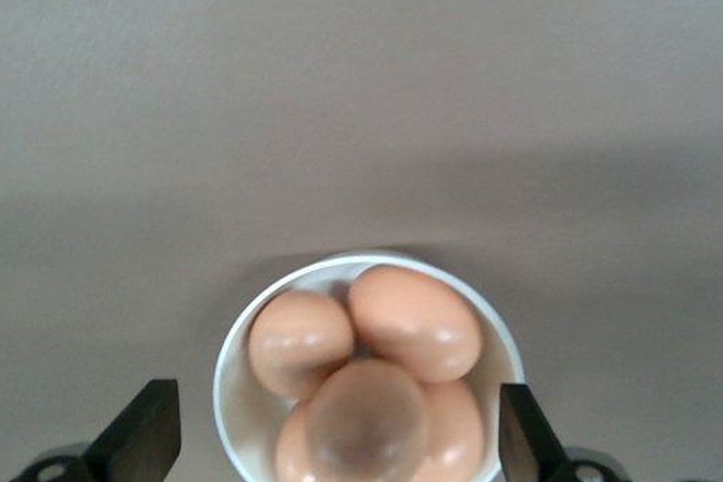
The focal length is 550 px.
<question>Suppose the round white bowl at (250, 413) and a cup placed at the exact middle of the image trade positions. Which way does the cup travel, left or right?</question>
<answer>left</answer>
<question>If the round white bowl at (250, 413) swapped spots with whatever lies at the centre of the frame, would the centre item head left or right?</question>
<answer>left</answer>
